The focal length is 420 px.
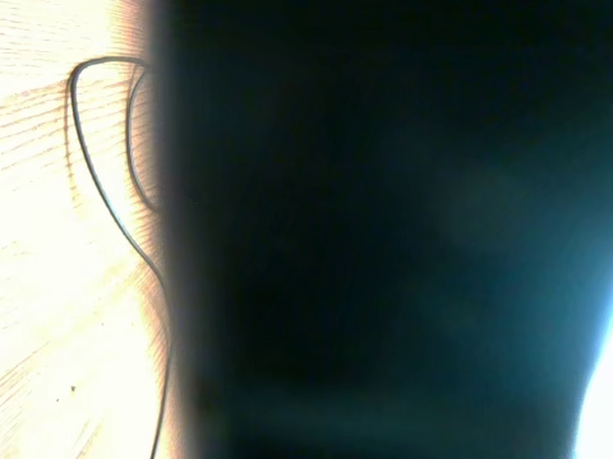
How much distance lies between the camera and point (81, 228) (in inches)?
14.30

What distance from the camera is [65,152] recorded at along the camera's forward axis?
1.146 feet

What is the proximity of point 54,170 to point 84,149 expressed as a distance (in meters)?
0.040

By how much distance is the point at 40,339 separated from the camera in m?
0.313

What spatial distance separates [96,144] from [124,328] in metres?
0.182

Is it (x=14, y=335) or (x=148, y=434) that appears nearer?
(x=14, y=335)

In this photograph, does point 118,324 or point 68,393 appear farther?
point 118,324

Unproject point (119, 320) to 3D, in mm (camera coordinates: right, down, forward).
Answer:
(-184, 90, 408)

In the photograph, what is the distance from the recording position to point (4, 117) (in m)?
0.293

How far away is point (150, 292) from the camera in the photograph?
1.529 feet

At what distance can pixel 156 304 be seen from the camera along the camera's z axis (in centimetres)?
48.0

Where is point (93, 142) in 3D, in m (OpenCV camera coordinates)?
(-0.199, -0.082, 0.387)

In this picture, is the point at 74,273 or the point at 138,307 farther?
the point at 138,307

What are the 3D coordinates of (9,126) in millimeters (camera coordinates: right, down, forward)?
(-214, -74, 297)

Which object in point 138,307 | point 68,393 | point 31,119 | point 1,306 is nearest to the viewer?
point 1,306

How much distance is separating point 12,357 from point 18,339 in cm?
1.3

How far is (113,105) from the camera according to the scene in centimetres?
41.9

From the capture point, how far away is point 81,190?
1.201 ft

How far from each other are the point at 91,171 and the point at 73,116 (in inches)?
1.93

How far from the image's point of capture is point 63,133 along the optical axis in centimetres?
34.9

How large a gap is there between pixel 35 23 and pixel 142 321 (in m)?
0.292

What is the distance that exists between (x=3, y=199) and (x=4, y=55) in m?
0.104

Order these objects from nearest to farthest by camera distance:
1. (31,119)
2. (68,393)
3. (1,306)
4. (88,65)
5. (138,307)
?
1. (1,306)
2. (31,119)
3. (68,393)
4. (88,65)
5. (138,307)
